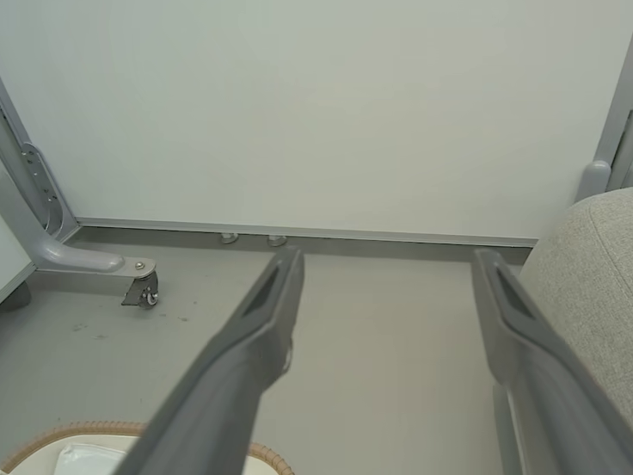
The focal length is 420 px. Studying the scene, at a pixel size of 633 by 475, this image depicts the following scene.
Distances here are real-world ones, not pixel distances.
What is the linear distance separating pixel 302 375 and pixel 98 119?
534 millimetres

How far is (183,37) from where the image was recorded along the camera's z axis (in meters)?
0.62

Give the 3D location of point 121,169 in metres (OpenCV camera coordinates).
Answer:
(-0.343, -0.120, 0.791)

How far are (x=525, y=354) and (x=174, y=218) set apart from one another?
82.5cm

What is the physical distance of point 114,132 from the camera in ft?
2.45

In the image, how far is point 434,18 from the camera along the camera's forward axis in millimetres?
533

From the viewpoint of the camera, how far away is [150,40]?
634mm

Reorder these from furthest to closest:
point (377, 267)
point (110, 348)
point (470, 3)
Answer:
point (377, 267) > point (110, 348) > point (470, 3)

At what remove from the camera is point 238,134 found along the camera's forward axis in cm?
70.0

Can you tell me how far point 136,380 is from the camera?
2.177ft

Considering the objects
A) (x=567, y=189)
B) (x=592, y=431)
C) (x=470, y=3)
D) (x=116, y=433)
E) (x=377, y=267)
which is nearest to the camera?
(x=592, y=431)

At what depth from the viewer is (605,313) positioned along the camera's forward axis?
0.929ft

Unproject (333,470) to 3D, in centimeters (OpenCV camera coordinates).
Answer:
(2.1, 28.5, 52.1)

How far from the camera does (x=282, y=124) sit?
0.67 m

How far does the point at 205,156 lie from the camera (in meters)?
0.74

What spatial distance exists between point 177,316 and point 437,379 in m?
0.45

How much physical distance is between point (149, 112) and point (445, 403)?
635mm

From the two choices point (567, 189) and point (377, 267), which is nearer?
point (567, 189)

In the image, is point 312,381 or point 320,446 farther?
point 312,381

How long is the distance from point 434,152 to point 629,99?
0.936 feet

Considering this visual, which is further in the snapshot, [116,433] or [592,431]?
[116,433]

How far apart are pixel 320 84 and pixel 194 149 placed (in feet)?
0.82

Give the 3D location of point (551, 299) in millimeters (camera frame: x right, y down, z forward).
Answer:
(205, 55, 347)
